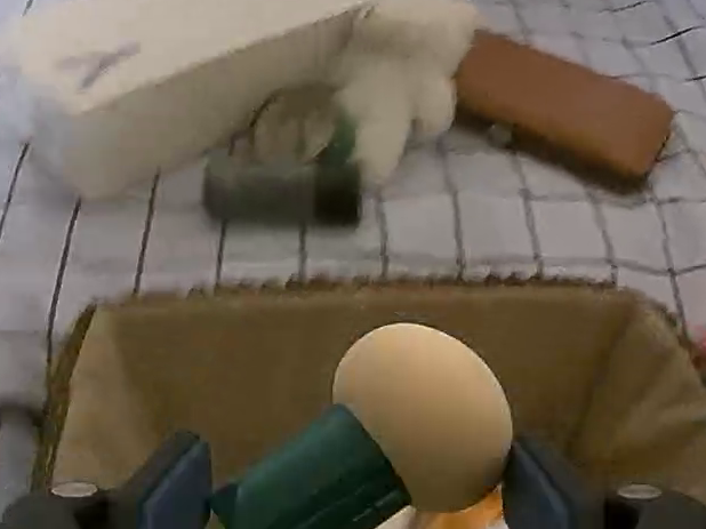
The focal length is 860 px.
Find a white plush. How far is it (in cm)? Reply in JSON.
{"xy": [401, 72], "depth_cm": 39.9}
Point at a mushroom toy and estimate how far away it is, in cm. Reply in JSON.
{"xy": [374, 449], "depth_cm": 13.6}
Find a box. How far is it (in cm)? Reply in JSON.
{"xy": [680, 375], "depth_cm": 30.2}
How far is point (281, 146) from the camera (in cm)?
38.6
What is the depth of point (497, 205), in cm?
38.3
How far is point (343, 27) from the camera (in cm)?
41.3
